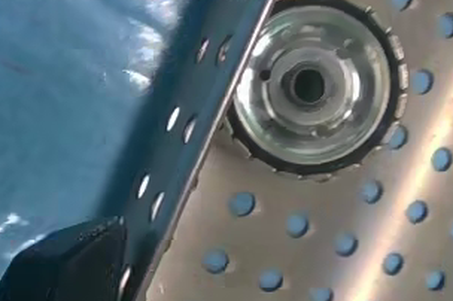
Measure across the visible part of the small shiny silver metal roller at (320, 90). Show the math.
True size ~ 5.9 cm
Endpoints: (281, 170), (361, 10)
Size in the image = sqrt((361 - 281)**2 + (170 - 10)**2) = 179 px
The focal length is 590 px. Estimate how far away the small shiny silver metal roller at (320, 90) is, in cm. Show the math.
Distance from the camera = focal length * true size / size in the image = 590 * 5.9 / 179 = 19.4 cm
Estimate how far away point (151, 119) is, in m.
0.185
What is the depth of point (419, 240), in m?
0.218
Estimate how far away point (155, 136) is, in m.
0.185
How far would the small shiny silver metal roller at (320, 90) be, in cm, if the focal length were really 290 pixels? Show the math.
Distance from the camera = focal length * true size / size in the image = 290 * 5.9 / 179 = 9.6 cm
